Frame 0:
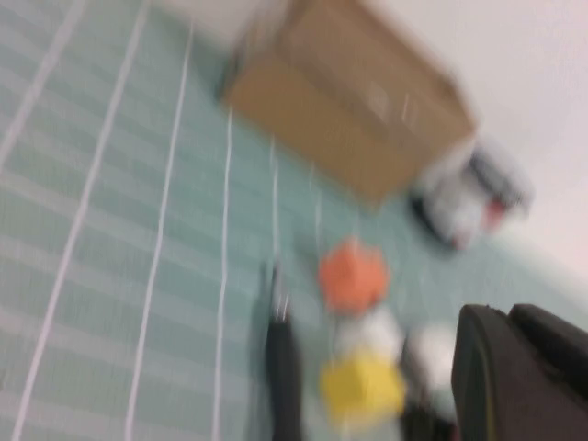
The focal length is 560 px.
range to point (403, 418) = 40 centimetres.
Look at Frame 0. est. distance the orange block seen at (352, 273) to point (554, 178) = 46 centimetres.
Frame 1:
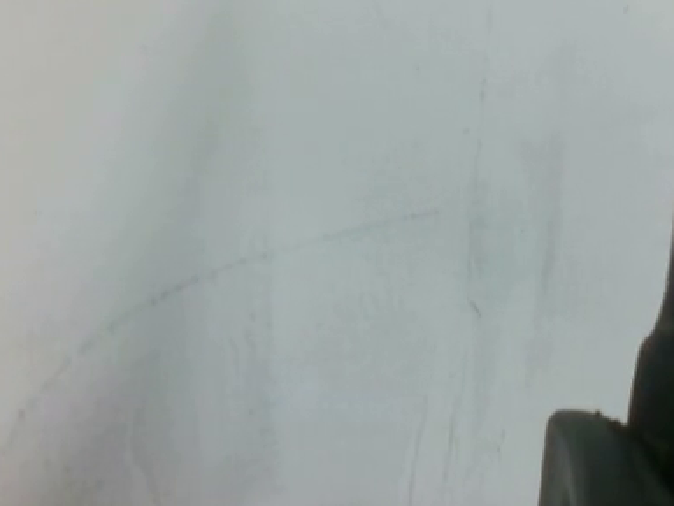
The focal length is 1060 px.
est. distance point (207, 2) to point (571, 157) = 10 centimetres.
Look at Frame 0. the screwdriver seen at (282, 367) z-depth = 33 centimetres.
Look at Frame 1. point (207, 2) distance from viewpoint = 24 centimetres.
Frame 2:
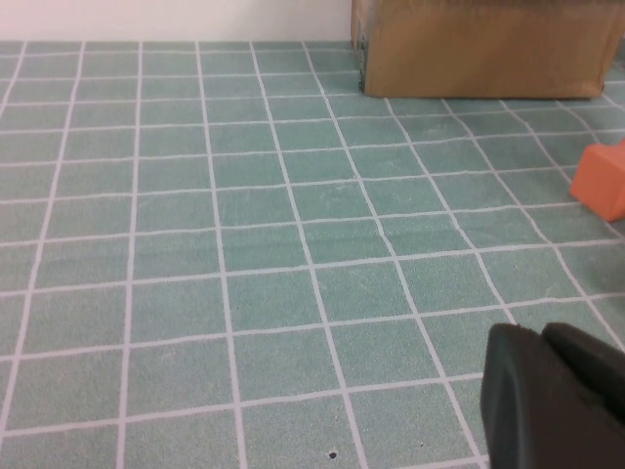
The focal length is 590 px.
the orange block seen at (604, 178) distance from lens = 36 centimetres.
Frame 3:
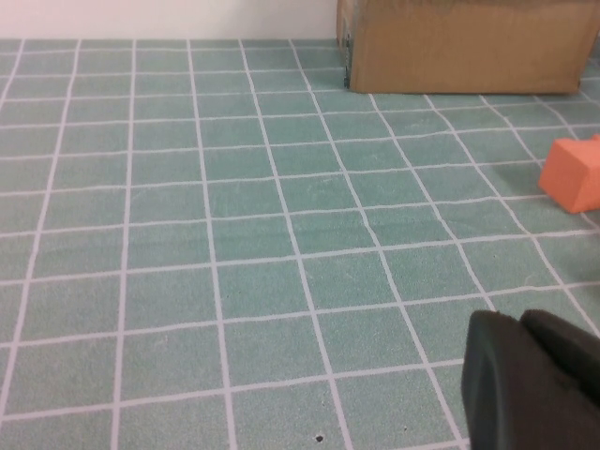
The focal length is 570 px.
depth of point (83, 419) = 25 centimetres.
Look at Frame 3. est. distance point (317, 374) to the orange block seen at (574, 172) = 22 centimetres.
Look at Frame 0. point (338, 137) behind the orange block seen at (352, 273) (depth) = 10 centimetres.
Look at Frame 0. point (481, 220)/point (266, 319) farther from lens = Point (481, 220).
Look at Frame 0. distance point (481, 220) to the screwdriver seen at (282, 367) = 37 centimetres.
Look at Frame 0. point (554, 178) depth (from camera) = 73 centimetres.
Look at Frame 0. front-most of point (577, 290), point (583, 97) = Point (583, 97).
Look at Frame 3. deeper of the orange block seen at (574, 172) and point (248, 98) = Point (248, 98).
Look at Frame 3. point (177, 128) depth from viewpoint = 42 centimetres.
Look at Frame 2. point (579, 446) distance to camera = 7 centimetres.
